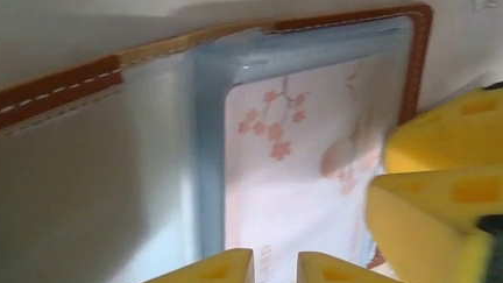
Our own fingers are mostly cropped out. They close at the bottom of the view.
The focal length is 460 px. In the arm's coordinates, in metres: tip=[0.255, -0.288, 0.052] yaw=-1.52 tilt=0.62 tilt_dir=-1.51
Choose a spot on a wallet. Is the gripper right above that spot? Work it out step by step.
Wallet: at (64, 188)
Where the gripper would land: (222, 214)
Offset right in the image ≈ -0.031 m
Offset up in the image ≈ 0.011 m
Image right, in the arm's axes = (cos(yaw), sin(yaw)) = (cos(-1.52), sin(-1.52)) = (0.051, -0.999)
Image up, in the arm's axes = (-sin(yaw), cos(yaw)) = (0.999, 0.051)
Move = offset right × image right + offset up × image up = -0.031 × (0.051, -0.999) + 0.011 × (0.999, 0.051) = (0.009, 0.032) m
Target = tip + move = (0.255, -0.288) + (0.009, 0.032) = (0.264, -0.256) m
Distance to move = √(0.009² + 0.032²) = 0.033 m
Lined up (within 0.02 m)? 0.033 ≥ 0.02, so no
